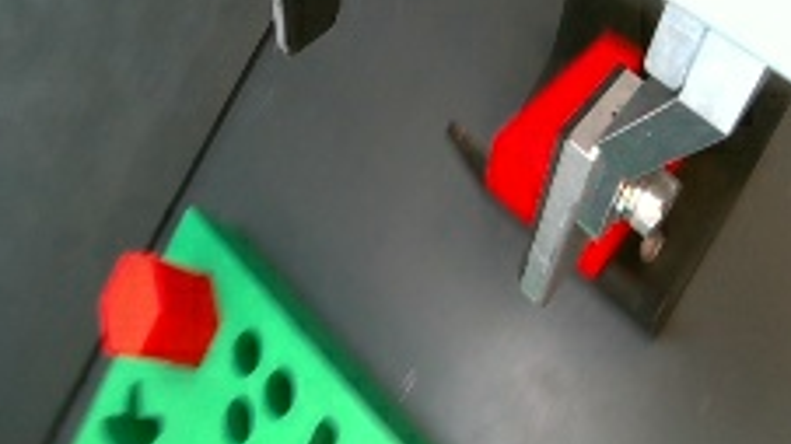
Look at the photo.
What length does the red block at <152, 309> have? Answer in cm.
Answer:
6.5 cm.
Compute the depth of the red block at <152, 309> in camera coordinates. Answer in cm.
Answer:
31.3 cm.
